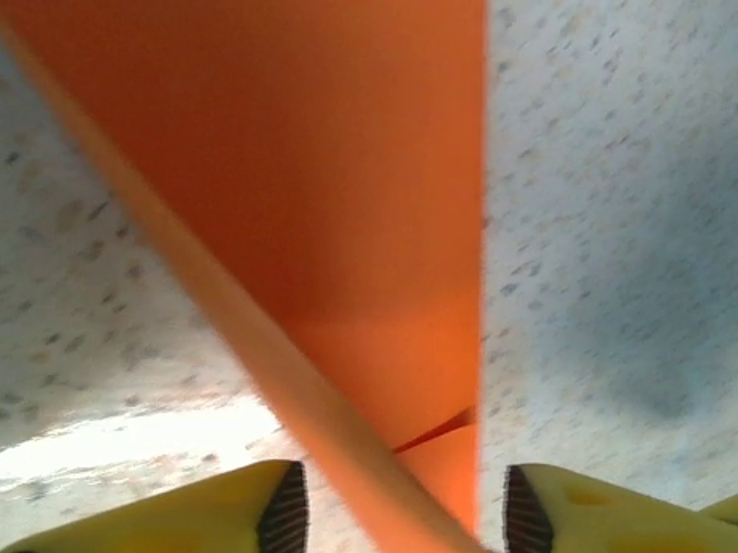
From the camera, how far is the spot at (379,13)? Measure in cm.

11.5 cm.

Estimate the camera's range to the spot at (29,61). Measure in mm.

90 mm.

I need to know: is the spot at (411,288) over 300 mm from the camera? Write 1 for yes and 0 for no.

0

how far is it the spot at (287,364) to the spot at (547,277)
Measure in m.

0.078 m.

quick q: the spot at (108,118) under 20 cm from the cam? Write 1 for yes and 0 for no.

1

